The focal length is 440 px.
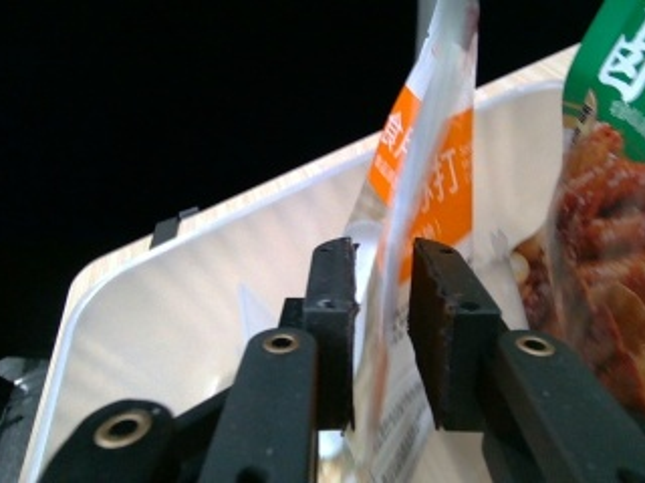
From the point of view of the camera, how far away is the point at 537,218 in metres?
0.230

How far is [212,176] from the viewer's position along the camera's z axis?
0.875 metres

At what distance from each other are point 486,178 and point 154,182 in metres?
0.779

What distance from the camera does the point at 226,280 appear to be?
21.3 centimetres

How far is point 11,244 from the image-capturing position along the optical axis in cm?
91.4

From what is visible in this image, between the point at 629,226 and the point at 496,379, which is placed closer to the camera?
the point at 496,379

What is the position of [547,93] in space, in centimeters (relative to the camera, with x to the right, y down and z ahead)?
(9.7, -6.4, 18.4)

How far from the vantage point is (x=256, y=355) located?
0.221 ft

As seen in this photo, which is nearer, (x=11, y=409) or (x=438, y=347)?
(x=438, y=347)

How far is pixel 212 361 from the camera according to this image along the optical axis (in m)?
0.240

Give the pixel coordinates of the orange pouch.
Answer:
(420, 182)

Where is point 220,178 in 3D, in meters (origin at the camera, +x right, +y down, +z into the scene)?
(-0.201, -0.126, 0.880)

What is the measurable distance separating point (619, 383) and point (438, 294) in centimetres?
8.5

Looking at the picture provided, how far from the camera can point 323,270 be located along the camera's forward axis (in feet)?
0.293

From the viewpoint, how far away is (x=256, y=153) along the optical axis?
2.787ft

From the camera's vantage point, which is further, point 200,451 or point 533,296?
point 533,296

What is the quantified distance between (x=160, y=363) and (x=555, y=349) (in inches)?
7.61

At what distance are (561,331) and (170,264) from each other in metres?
0.167
